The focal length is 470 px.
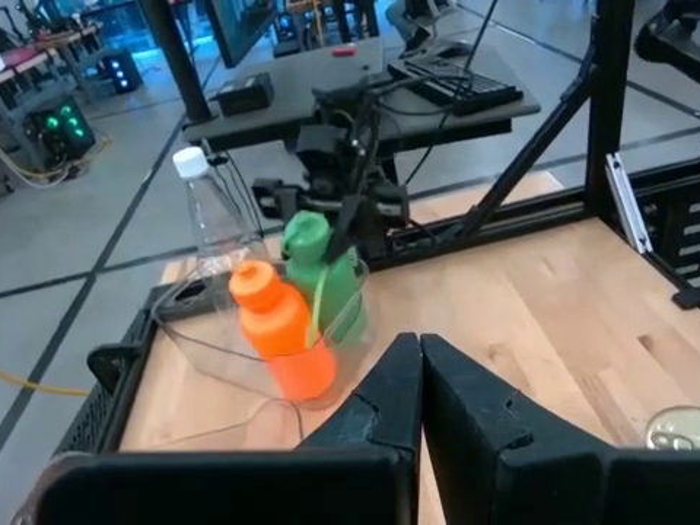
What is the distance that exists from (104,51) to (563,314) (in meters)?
5.70

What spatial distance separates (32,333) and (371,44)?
6.602ft

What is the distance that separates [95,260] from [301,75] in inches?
79.50

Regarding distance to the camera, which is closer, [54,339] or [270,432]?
[270,432]

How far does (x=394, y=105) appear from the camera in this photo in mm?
1124

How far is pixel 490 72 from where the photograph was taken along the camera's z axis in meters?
1.09

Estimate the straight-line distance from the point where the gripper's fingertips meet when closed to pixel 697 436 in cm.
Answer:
41.0

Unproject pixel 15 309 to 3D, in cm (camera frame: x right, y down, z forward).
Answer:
(-169.7, 24.1, 246.8)

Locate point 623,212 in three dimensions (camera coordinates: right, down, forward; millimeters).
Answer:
(395, -73, 659)

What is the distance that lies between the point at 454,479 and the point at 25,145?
15.827 ft

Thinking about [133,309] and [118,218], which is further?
[118,218]

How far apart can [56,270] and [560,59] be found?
3.88 meters

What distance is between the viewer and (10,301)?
255.8cm

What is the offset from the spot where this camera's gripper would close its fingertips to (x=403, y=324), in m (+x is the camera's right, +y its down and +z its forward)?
(0.056, 0.062, 0.519)

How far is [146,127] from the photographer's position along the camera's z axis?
4.62 meters

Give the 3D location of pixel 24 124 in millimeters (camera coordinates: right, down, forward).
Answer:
(-2695, -1143, 4037)

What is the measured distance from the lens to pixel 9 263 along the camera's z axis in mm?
2900

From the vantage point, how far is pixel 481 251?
71.5cm

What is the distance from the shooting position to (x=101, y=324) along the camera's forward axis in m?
2.22

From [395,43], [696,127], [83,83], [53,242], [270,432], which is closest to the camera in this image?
[270,432]

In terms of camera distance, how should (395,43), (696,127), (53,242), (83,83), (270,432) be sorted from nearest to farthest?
(270,432)
(395,43)
(696,127)
(53,242)
(83,83)

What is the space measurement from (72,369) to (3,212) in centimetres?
230.0

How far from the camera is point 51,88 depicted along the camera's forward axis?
4.47 meters

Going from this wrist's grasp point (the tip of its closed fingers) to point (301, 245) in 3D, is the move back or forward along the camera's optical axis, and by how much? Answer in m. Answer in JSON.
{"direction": "forward", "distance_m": 0.372}

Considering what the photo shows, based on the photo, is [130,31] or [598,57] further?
[130,31]

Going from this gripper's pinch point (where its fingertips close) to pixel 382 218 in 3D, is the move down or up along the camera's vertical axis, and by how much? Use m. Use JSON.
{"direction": "up", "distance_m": 0.070}

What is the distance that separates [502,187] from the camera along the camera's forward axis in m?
0.69
